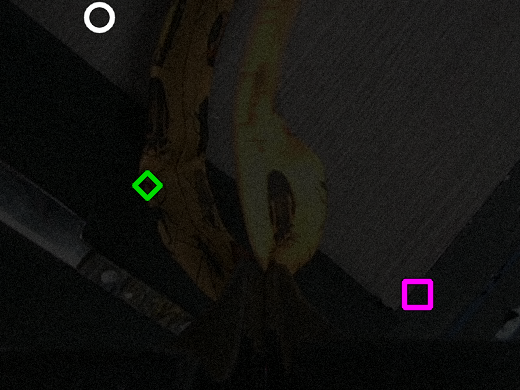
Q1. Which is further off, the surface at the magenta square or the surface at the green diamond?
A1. surface at the magenta square

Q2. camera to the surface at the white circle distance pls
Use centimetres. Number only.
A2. 16.9

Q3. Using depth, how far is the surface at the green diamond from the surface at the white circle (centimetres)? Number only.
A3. 6.2

